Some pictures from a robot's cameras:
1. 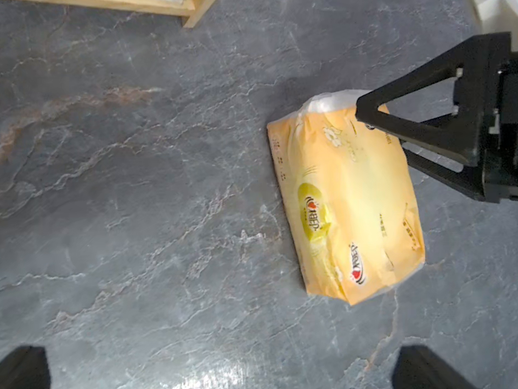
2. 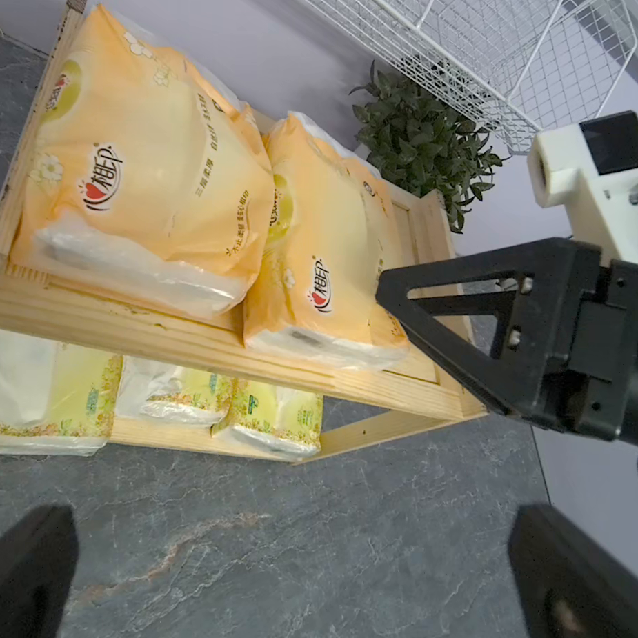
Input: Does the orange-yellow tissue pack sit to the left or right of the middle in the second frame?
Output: Left
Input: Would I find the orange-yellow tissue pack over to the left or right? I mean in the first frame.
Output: Right
